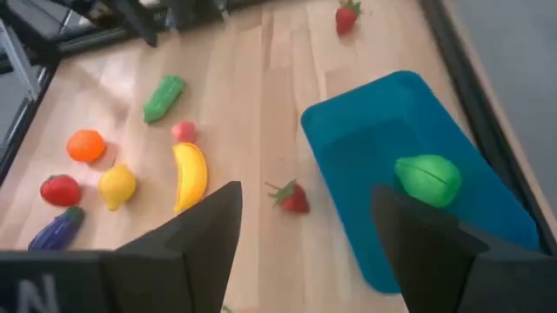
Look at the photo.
What's the distance between the gripper's fingertips and the small red tomato located at x=61, y=192?
a. 42.4 cm
b. 71.1 cm
Answer: a
how much do we shift the wrist sideways to center the fingers on the blue tupperware
a. 11.6 cm to the left
b. 11.6 cm to the right
Answer: b
what depth is the blue tupperware at
a. 33.1 cm
b. 66.4 cm
Answer: a
